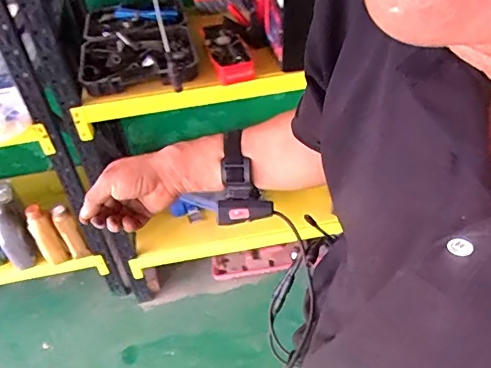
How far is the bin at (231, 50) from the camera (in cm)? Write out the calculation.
Endpoints: (216, 24), (240, 82)
Actual size ~ 16.2 cm
Size in pixels = sqrt((240 - 216)**2 + (82 - 24)**2) = 63 px
Focal length ~ 470 px
Depth = focal length * actual size / size in pixels = 470 * 16.2 / 63 = 120.9 cm
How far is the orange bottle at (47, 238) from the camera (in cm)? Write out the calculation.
Endpoints: (30, 205), (60, 263)
Actual size ~ 20.7 cm
Size in pixels = sqrt((60 - 30)**2 + (263 - 205)**2) = 65 px
Depth = focal length * actual size / size in pixels = 470 * 20.7 / 65 = 149.7 cm
